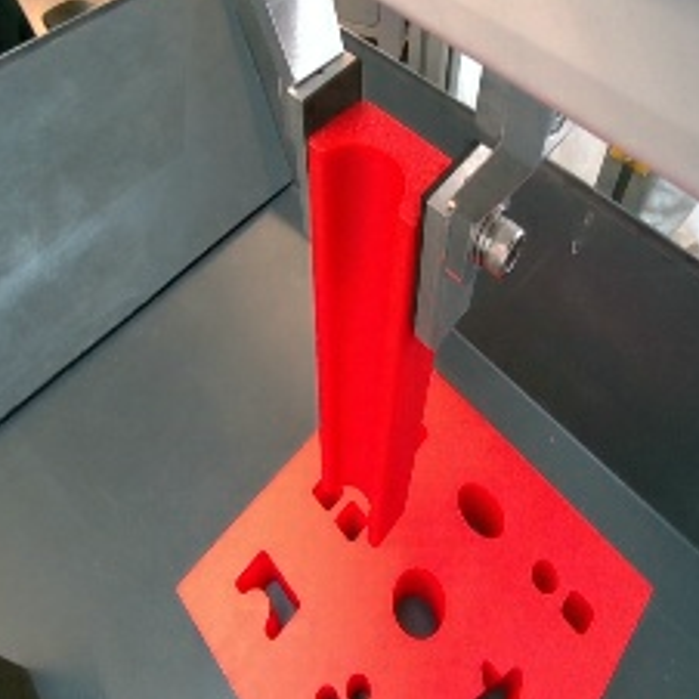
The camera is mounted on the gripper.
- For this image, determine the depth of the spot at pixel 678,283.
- 31.2 cm
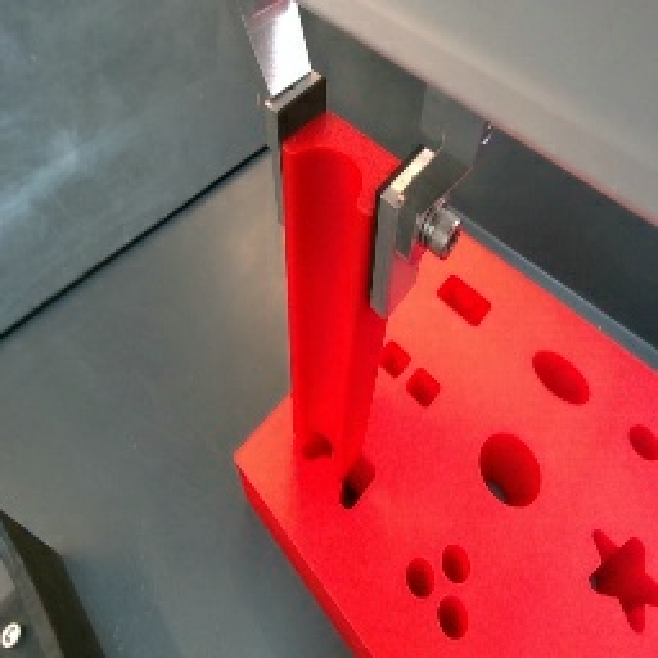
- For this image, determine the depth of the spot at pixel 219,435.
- 29.9 cm
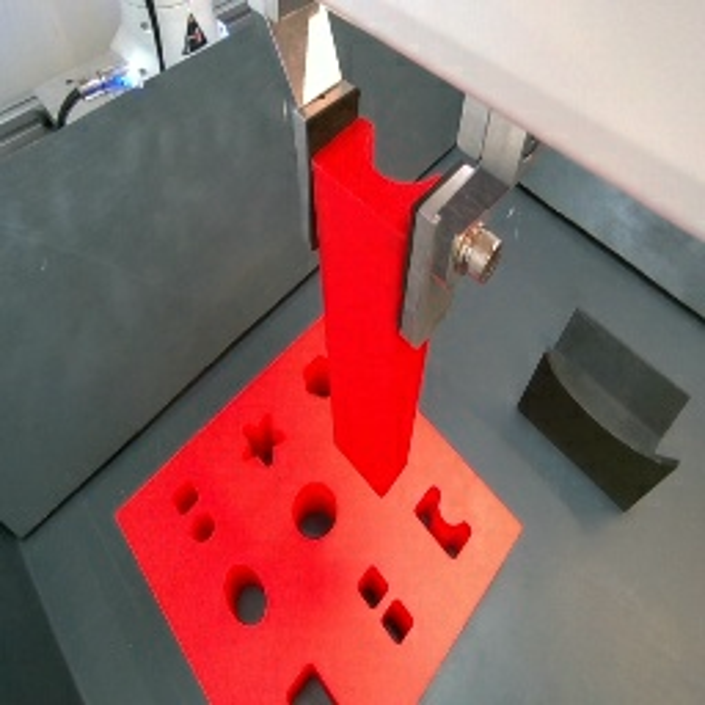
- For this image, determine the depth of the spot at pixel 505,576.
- 36.7 cm
